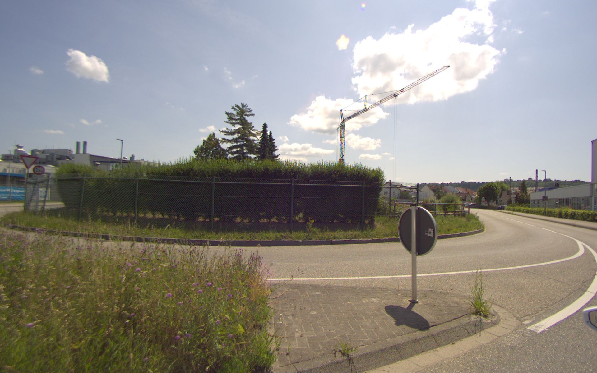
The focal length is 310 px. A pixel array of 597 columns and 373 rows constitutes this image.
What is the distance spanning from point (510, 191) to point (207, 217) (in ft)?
271

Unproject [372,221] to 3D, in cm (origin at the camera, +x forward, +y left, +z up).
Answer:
(1414, -328, -144)

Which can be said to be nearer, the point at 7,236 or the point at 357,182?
the point at 7,236

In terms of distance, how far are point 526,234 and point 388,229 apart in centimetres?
691

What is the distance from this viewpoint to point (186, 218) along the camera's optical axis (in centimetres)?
1259

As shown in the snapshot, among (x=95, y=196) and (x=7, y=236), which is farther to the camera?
(x=95, y=196)

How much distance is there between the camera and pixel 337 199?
1354 centimetres

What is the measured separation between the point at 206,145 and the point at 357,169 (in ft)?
152

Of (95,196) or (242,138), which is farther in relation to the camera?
(242,138)

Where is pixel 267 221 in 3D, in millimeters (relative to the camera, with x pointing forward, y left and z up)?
(12574, 1360, -1278)

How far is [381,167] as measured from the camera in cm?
1408

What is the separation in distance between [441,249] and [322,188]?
553cm

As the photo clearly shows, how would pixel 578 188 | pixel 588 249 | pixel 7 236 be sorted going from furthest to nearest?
pixel 578 188, pixel 588 249, pixel 7 236

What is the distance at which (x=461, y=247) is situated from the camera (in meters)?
9.29

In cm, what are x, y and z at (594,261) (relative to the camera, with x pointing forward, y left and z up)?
(752, -721, -171)

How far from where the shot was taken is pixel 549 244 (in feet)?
33.6

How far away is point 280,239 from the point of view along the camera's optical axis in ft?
33.2

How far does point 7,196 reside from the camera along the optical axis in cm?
3442

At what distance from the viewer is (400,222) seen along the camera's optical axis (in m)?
4.14

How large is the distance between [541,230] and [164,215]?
720 inches

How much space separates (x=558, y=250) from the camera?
9.06m

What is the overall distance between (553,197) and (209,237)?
61.4 meters

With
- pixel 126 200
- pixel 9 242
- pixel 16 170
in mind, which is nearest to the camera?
pixel 9 242
